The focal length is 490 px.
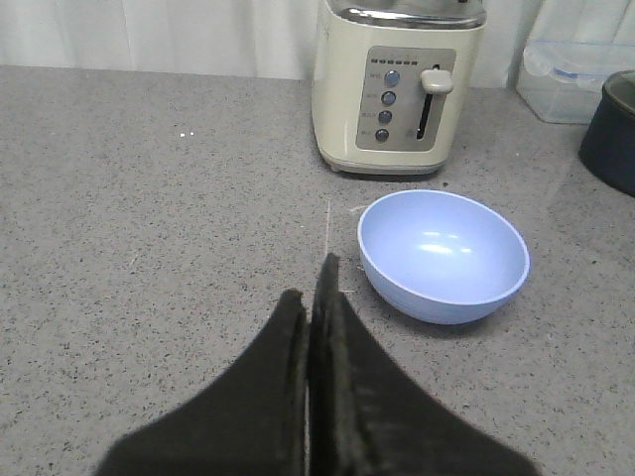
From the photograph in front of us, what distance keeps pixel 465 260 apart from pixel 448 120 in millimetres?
153

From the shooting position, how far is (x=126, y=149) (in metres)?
0.56

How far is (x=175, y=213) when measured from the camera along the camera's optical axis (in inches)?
18.80

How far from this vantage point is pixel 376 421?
0.06m

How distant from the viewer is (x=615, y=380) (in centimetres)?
36.0

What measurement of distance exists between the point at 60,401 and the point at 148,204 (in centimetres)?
21.0

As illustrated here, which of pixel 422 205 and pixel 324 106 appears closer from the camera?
pixel 422 205

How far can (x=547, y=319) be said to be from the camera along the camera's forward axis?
402 millimetres

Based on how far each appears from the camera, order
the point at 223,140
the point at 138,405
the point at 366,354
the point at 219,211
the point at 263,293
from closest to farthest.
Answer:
the point at 366,354
the point at 138,405
the point at 263,293
the point at 219,211
the point at 223,140

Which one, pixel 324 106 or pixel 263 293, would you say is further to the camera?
pixel 324 106

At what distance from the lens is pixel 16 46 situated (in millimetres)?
696

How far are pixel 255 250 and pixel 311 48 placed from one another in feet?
1.30

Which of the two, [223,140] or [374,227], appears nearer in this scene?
[374,227]

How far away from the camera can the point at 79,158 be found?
542 mm

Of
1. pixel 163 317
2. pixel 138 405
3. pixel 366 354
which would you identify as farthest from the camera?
pixel 163 317

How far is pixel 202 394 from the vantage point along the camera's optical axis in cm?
7.0

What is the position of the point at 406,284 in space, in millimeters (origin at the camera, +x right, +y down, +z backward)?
(75, 58, -415)

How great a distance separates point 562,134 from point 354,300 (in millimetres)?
426

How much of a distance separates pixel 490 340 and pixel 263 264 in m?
0.20

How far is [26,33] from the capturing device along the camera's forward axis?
2.244 ft

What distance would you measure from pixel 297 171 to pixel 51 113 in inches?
12.87

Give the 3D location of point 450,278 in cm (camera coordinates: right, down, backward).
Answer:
(11.5, 5.4, -42.2)

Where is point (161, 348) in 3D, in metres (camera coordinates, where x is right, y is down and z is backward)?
(-0.115, 0.097, -0.357)
